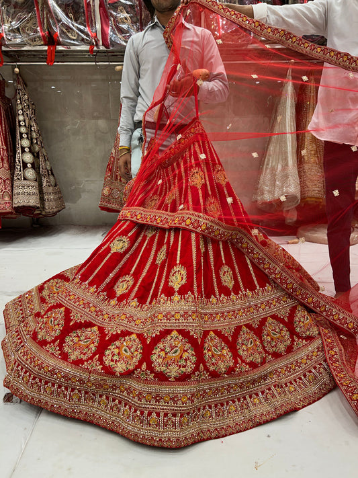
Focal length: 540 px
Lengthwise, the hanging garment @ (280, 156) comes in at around 1.0 metres.
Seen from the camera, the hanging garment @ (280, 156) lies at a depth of 3.8 metres.
